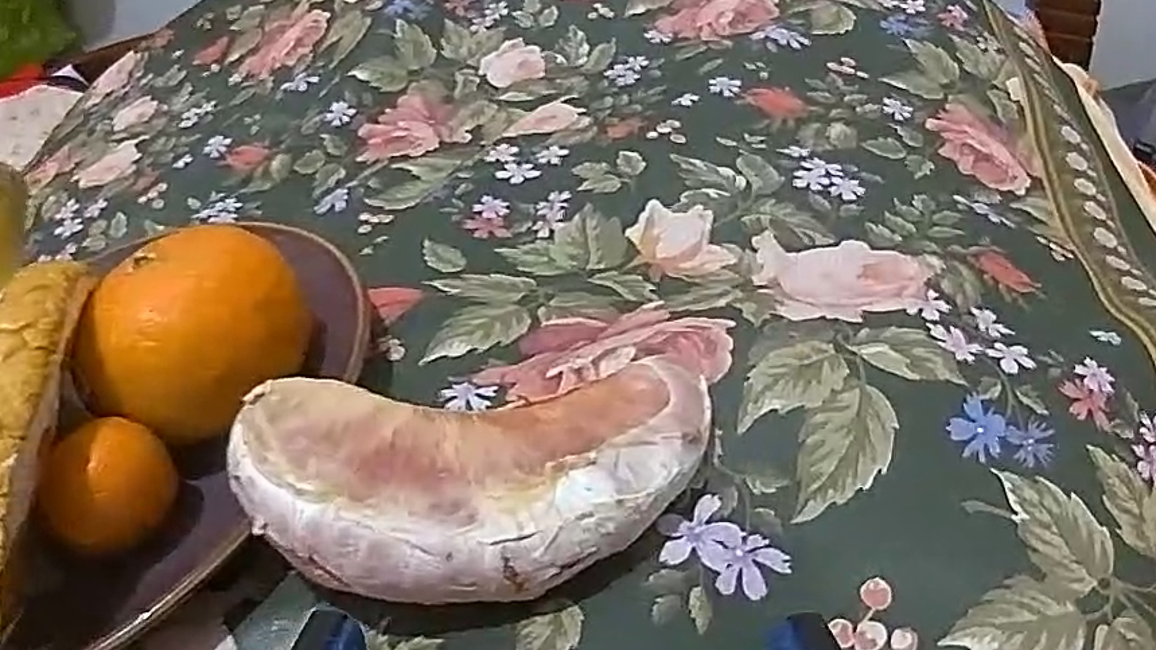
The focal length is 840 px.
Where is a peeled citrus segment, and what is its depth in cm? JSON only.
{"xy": [386, 499], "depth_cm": 14.8}
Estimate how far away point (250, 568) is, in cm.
17.0
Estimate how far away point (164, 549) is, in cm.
17.3
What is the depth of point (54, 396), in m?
0.152
